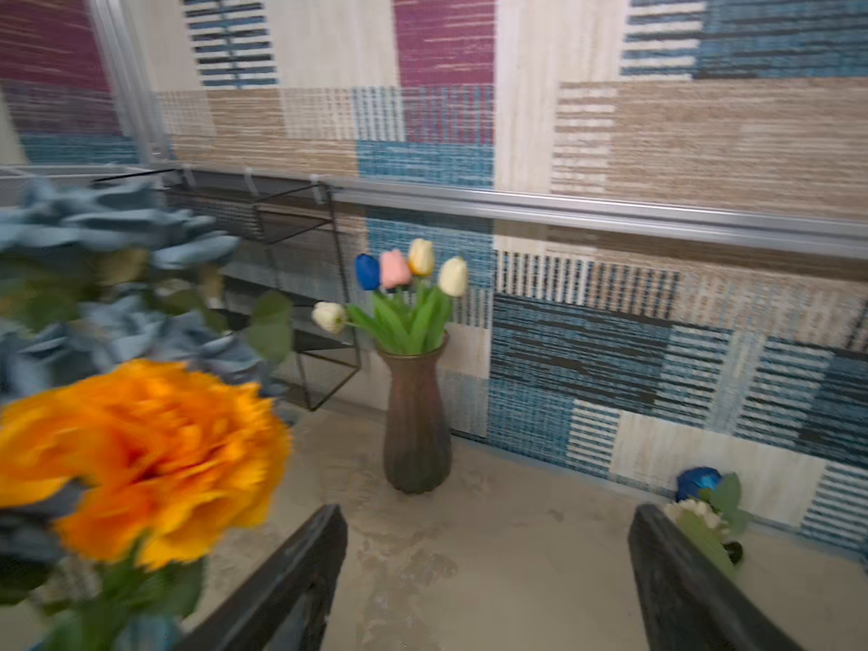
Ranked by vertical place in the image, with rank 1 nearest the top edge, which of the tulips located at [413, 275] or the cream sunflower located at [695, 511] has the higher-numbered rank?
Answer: The cream sunflower.
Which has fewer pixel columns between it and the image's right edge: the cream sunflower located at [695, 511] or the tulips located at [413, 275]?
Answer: The cream sunflower.
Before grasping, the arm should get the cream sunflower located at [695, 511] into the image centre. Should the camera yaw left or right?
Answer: Right.
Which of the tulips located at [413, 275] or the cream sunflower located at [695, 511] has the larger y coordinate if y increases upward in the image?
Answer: The tulips.
